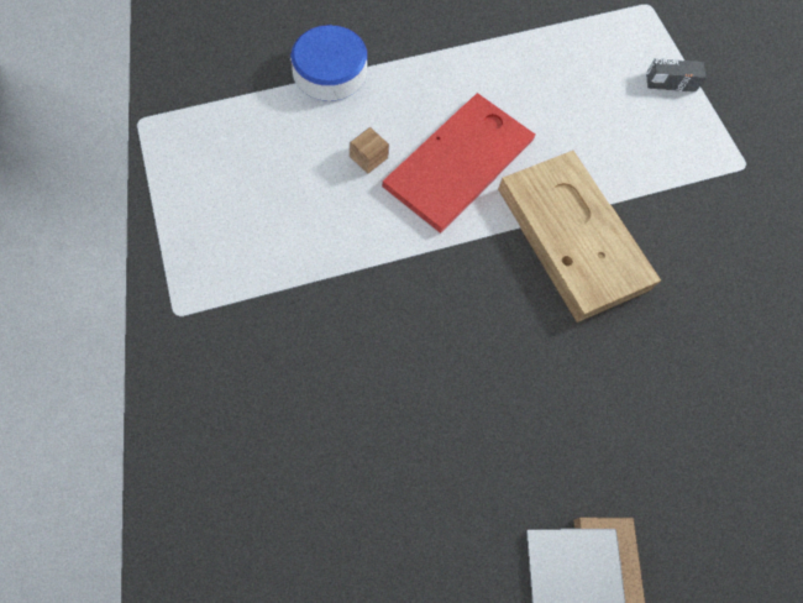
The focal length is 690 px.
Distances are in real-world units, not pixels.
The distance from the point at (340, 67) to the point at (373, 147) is 4 inches.
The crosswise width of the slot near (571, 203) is 1 inch.
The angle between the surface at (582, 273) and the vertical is 90 degrees.
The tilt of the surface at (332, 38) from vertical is 90 degrees.
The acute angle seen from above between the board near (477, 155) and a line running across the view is 48 degrees.
